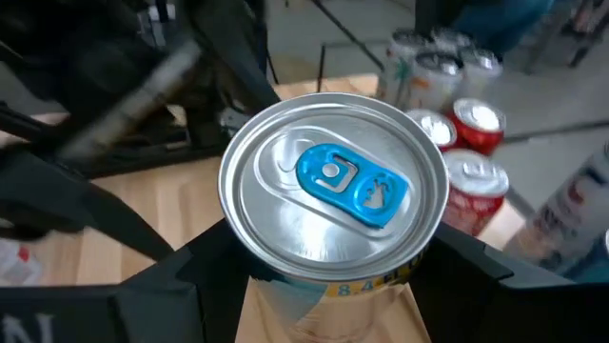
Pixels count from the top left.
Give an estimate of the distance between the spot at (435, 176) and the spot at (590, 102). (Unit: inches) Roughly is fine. Around 127 inches, point to point.
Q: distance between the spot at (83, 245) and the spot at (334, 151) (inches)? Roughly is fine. It's about 17 inches.
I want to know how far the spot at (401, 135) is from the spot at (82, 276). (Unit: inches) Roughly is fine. My estimate is 16 inches.
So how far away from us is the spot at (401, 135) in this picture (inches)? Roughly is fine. That's 3 inches.
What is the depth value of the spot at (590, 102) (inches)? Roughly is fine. I'd say 93 inches.
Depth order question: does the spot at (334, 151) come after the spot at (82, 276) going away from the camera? No.
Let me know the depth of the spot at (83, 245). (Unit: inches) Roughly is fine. That's 15 inches.
